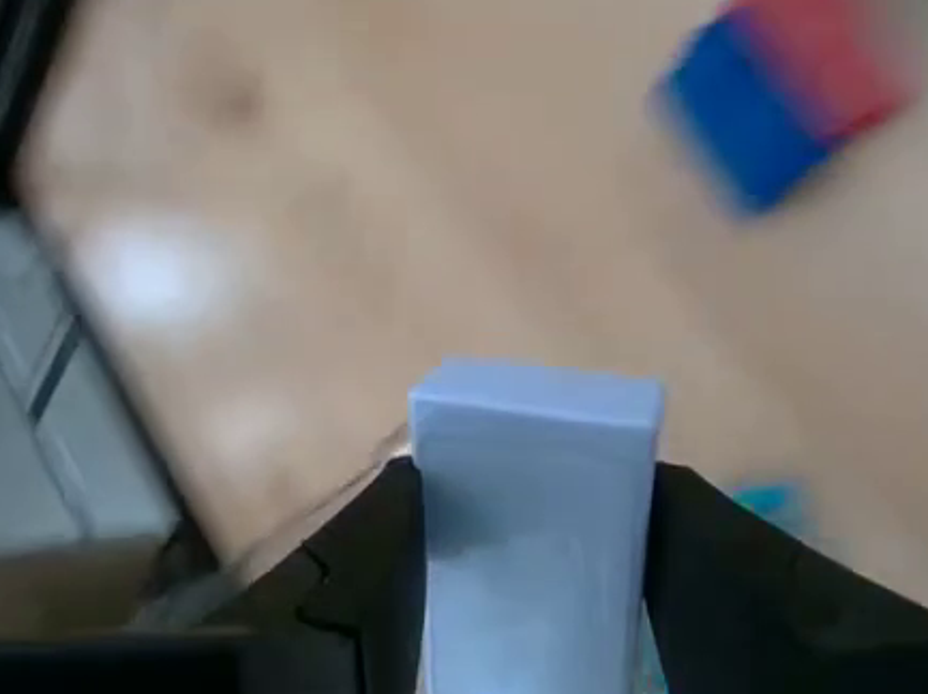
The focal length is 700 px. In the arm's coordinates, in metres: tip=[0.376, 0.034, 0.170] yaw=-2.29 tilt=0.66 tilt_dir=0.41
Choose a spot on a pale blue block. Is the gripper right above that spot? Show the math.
Pale blue block: at (534, 435)
Where the gripper would land: (540, 487)
Offset right in the picture ≈ 0.007 m
Offset up in the picture ≈ 0.012 m
Picture right, in the arm's axes = (cos(yaw), sin(yaw)) = (cos(-2.29), sin(-2.29)) = (-0.659, -0.752)
Picture up, in the arm's axes = (-sin(yaw), cos(yaw)) = (0.752, -0.659)
Move = offset right × picture right + offset up × picture up = 0.007 × (-0.659, -0.752) + 0.012 × (0.752, -0.659) = (0.004, -0.013) m
Goal = tip + move = (0.376, 0.034) + (0.004, -0.013) = (0.380, 0.021) m
Length of the move = √(0.004² + (-0.013)²) = 0.014 m
Lined up (within 0.02 m)? 0.014 < 0.02, so yes
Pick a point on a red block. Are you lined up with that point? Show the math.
Red block: at (806, 22)
Where the gripper would land: (540, 487)
Offset right in the picture ≈ 0.005 m
Offset up in the picture ≈ 0.123 m
Picture right, in the arm's axes = (cos(yaw), sin(yaw)) = (cos(-2.29), sin(-2.29)) = (-0.659, -0.752)
Picture up, in the arm's axes = (-sin(yaw), cos(yaw)) = (0.752, -0.659)
Move = offset right × picture right + offset up × picture up = 0.005 × (-0.659, -0.752) + 0.123 × (0.752, -0.659) = (0.089, -0.085) m
Goal = tip + move = (0.376, 0.034) + (0.089, -0.085) = (0.465, -0.051) m
Length of the move = √(0.089² + (-0.085)²) = 0.123 m
Lined up (within 0.02 m)? 0.123 ≥ 0.02, so no
